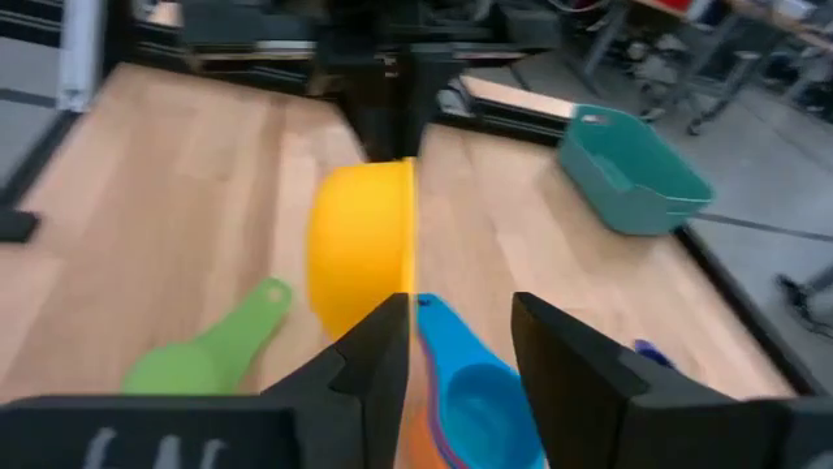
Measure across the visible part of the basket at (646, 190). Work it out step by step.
Actual size ~ 20.2 cm
Edge pixels: (571, 120), (679, 225)
Size in pixels = sqrt((679 - 571)**2 + (225 - 120)**2) = 151 px
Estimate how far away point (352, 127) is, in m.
0.22
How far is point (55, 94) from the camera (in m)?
0.40
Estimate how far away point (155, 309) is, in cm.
28.7
